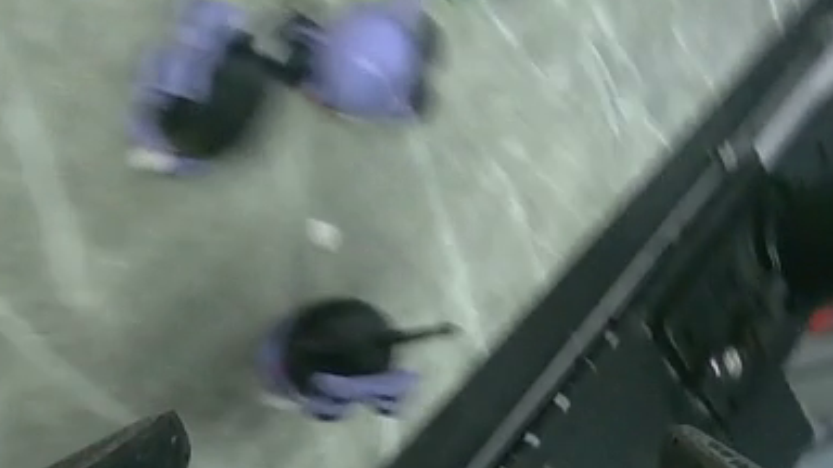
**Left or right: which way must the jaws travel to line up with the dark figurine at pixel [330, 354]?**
Left.

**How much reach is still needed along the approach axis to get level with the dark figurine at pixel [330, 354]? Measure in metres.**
0.063 m.

